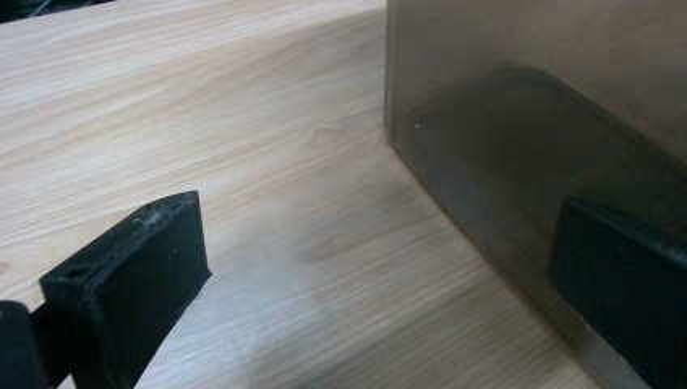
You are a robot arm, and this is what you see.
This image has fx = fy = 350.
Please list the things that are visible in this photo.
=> A light wood-grain surface, a smoky translucent panel or box side, and two black gripper fingers are visible.
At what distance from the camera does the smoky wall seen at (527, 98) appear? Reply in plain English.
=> 8.6 cm or so.
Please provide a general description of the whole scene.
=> The view shows a light surface with a wood-grain pattern. A brownish, smoky translucent object with a flat side stands on the right. Black gripper fingers appear at the left and right edges of the image.
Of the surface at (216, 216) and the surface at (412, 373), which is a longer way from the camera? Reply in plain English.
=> That's the surface at (216, 216).
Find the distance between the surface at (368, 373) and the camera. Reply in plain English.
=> Depth: 12.4 cm.
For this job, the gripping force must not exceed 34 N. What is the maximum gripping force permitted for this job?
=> 34 N
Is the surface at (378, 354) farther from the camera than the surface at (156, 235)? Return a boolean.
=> True
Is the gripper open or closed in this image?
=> The gripper is open, as its two fingers are clearly apart.
